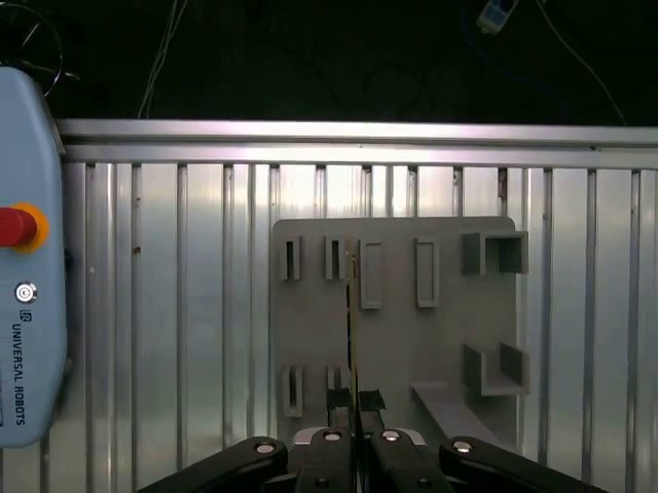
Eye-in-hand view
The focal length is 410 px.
Estimate how far the pale blue pendant at (26, 204) lies from point (161, 27) in the physical scene. Answer in a sentence.
It's about 110.5 centimetres.
So how far away from us is point (540, 295) in this picture? Tell me briefly.
Roughly 35.7 centimetres.
Given point (421, 305) and point (259, 58), return the one farther from the camera. Answer in a sentence.
Point (259, 58) lies farther out.
